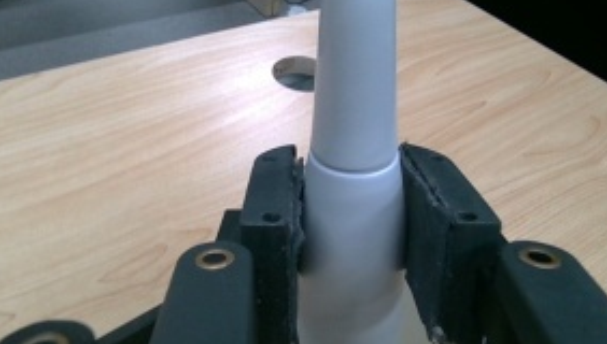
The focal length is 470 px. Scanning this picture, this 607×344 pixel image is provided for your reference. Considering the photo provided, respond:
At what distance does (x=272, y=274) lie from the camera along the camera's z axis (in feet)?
0.26

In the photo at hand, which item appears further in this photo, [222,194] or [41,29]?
[41,29]

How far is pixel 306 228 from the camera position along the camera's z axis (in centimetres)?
9.6

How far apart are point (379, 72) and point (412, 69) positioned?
1.081 ft

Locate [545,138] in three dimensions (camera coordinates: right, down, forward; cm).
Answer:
(18.3, -2.5, 35.3)

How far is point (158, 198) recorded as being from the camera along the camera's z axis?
270 millimetres

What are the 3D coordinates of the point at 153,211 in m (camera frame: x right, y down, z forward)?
(-0.085, 0.022, 0.264)

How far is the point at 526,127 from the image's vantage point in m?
0.36

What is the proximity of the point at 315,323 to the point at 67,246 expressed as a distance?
0.19 m

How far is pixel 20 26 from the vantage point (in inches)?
56.71

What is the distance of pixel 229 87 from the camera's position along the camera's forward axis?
35.3 centimetres

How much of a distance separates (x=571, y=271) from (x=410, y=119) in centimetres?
29.1

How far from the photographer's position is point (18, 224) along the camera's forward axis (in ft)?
0.81

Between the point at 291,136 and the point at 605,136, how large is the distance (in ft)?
0.82

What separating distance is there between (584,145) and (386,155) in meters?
0.33

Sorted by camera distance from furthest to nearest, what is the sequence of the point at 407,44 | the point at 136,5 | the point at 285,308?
the point at 136,5
the point at 407,44
the point at 285,308

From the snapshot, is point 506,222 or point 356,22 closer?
point 356,22

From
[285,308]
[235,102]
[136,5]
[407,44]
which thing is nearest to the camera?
[285,308]

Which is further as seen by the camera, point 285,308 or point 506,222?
point 506,222

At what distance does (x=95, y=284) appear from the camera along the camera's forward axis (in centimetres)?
22.9

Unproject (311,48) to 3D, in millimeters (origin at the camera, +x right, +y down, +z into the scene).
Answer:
(7, -108, 403)

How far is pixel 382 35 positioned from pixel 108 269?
0.20 m

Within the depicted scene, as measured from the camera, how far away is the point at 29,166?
0.28m
